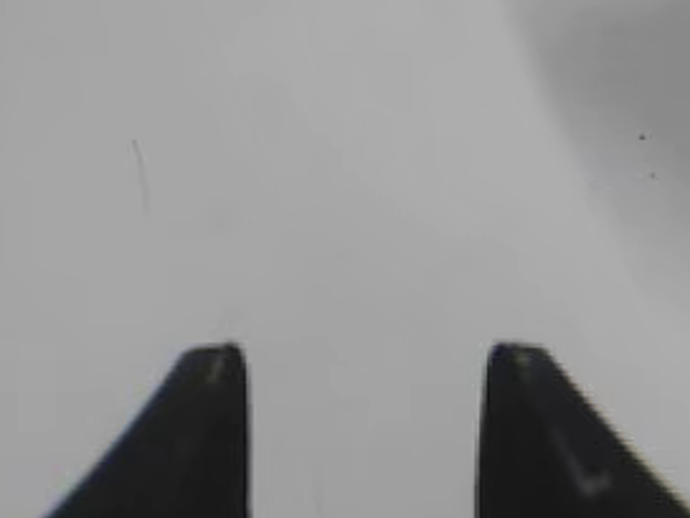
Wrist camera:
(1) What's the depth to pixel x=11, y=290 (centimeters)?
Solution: 45.2
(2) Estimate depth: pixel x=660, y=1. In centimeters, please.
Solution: 51.1
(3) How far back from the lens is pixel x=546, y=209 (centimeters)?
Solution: 45.4
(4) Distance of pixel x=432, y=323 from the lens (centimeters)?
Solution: 42.9
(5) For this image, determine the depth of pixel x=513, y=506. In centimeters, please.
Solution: 10.2
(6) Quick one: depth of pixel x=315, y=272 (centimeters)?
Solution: 44.5
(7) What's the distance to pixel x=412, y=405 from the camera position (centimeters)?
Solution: 41.1
